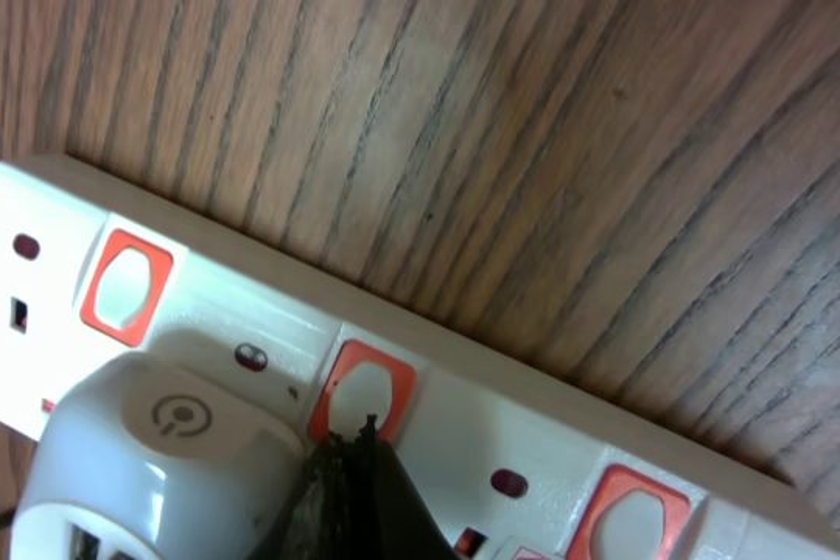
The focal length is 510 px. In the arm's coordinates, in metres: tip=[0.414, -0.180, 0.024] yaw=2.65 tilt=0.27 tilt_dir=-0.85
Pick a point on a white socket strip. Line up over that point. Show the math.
White socket strip: pixel (624, 492)
Spot straight below the gripper: (393, 383)
Offset right in the picture ≈ 0.048 m
Offset up in the picture ≈ -0.003 m
Picture right, in the arm's axes = (cos(yaw), sin(yaw)) = (cos(2.65), sin(2.65)) = (-0.882, 0.472)
Picture up, in the arm's axes = (-sin(yaw), cos(yaw)) = (-0.472, -0.882)
Move = offset right × picture right + offset up × picture up = 0.048 × (-0.882, 0.472) + (-0.003) × (-0.472, -0.882) = (-0.041, 0.025) m
New position = tip + move = (0.414, -0.180) + (-0.041, 0.025) = (0.373, -0.155) m
Length of the move = √((-0.041)² + 0.025²) = 0.048 m
Already lined up (within 0.02 m)? 0.048 ≥ 0.02, so no
